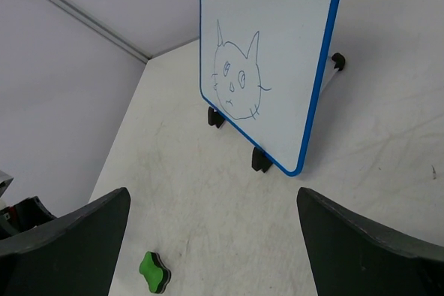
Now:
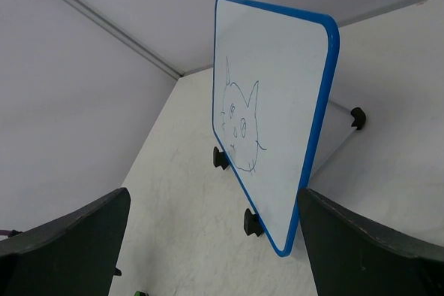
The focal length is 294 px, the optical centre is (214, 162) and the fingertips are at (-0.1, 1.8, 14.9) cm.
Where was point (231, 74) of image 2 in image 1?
[223, 35]
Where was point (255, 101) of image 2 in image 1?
[256, 50]
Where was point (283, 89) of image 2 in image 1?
[288, 30]
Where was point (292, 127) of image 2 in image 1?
[299, 59]
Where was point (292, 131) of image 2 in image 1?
[300, 63]
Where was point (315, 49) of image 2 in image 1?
out of view
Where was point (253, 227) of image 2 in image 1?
[262, 162]
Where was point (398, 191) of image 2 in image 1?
[380, 108]
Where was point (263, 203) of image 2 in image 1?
[270, 138]
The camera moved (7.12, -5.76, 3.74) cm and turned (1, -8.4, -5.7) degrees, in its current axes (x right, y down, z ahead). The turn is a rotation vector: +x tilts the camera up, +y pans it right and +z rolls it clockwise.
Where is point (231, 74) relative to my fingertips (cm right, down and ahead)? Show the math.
Same point in image 1: (223, 35)
Lens distortion: small
Corrected for the turn = (223, 35) rotated by (-1, 8.4, 5.7) degrees = (279, 42)
Parallax in x = 279 - 231 = 48 px
Pixels from centre = 279 - 214 = 65 px
Depth = (focal length * move right - pixels from centre * move ahead) / parallax = (294 * 7.12 - 65 * 3.74) / 48 = (2093.28 - 243.1) / 48 = 1850.18 / 48 = 38.5 cm
Right of the camera = (x - centre x) * depth / focal length = (231 - 214) * 38.5 / 294 = 2.2 cm
Down from the camera = (y - centre y) * depth / focal length = (74 - 162) * 38.5 / 294 = -11.5 cm
From the fingertips = (right, down, depth) - fingertips = (2.2, -11.5, 38.5) - (-0.1, 1.8, 14.9) = (2.3, -13.3, 23.6) cm
If I closed now, would that point be between the fingertips? no
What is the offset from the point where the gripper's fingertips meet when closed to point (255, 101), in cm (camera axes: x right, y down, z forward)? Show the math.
Same point in image 1: (256, 50)
Lens distortion: small
Corrected for the turn = (256, 50) rotated by (-1, 8.4, 5.7) degrees = (312, 59)
Parallax in x = 312 - 255 = 57 px
Pixels from centre = 312 - 214 = 98 px
Depth = (focal length * move right - pixels from centre * move ahead) / parallax = (294 * 7.12 - 98 * 3.74) / 57 = (2093.28 - 366.52) / 57 = 1726.76 / 57 = 30.3 cm
Right of the camera = (x - centre x) * depth / focal length = (255 - 214) * 30.3 / 294 = 4.2 cm
Down from the camera = (y - centre y) * depth / focal length = (101 - 162) * 30.3 / 294 = -6.3 cm
From the fingertips = (right, down, depth) - fingertips = (4.2, -6.3, 30.3) - (-0.1, 1.8, 14.9) = (4.3, -8.1, 15.4) cm
If I closed now, would that point be between the fingertips? no
